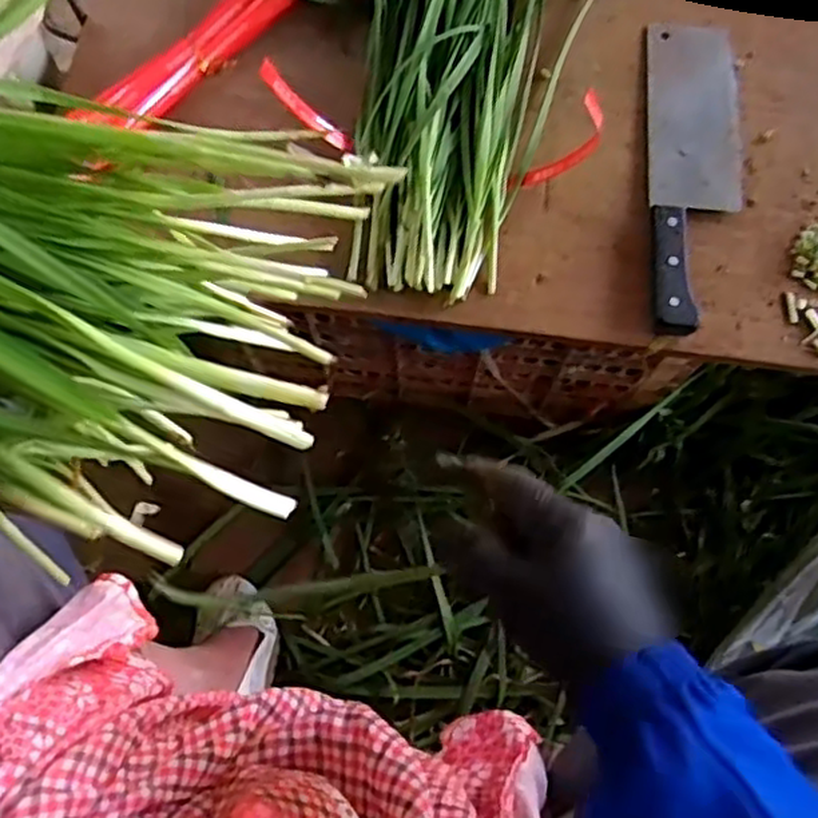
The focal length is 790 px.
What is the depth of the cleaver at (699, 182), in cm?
57.8
